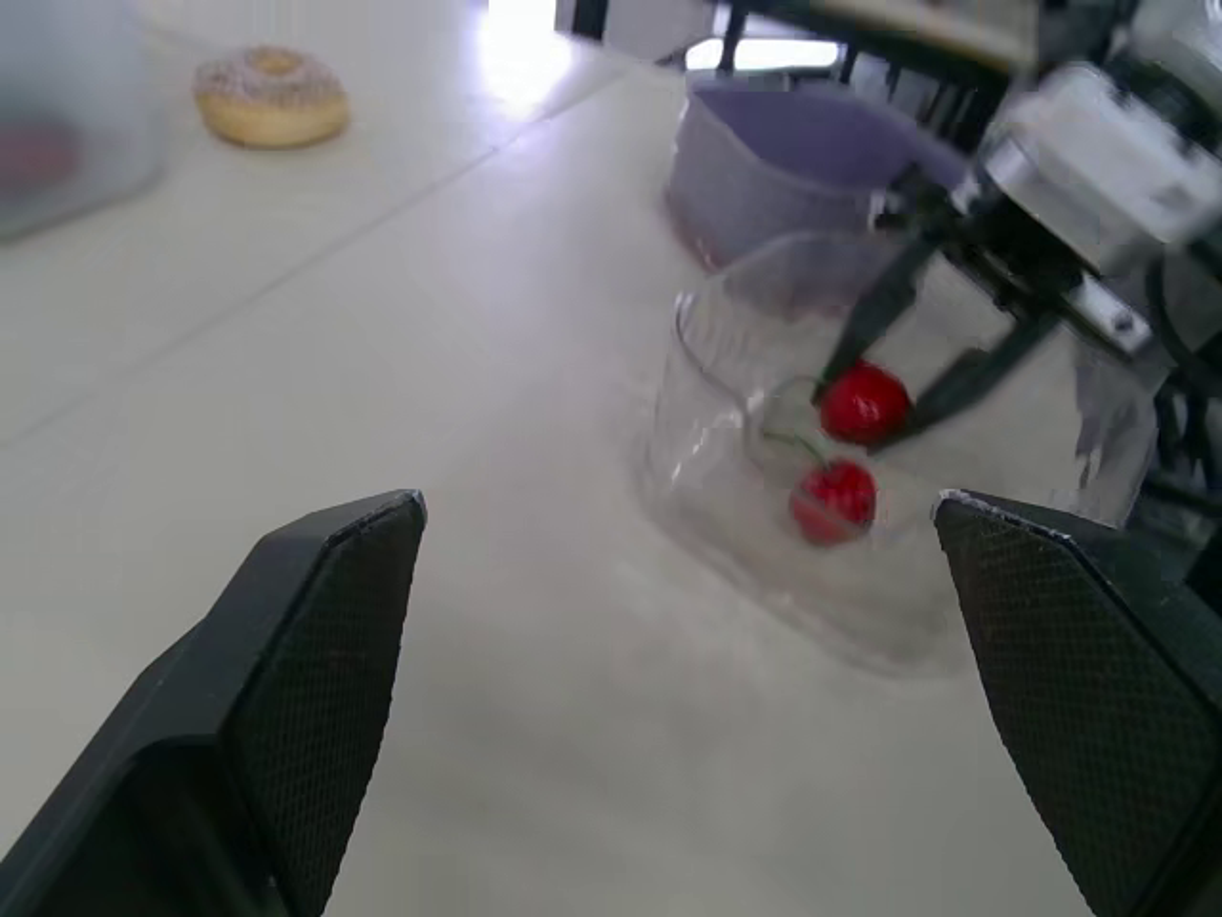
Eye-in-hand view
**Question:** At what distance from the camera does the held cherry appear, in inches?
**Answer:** 10.7

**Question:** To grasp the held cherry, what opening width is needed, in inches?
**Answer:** 1.2

